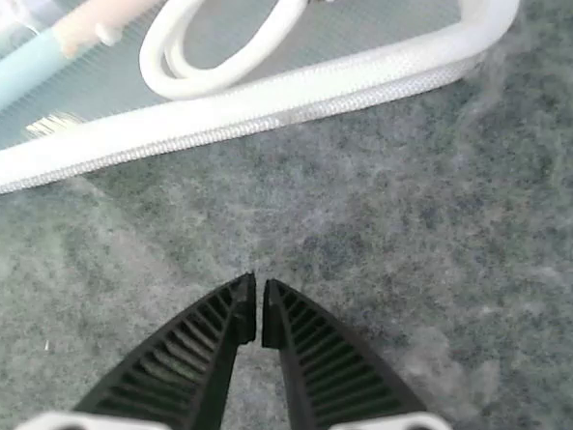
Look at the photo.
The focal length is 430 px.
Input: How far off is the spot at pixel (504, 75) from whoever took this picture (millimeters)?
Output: 159 millimeters
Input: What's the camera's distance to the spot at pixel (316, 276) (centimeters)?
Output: 15.7 centimeters
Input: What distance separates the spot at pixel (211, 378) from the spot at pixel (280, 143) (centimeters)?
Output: 9.6 centimeters
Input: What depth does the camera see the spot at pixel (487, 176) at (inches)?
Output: 6.1 inches
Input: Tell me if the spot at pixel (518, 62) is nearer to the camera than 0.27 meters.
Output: yes
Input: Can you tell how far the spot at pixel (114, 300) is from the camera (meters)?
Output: 0.163 meters
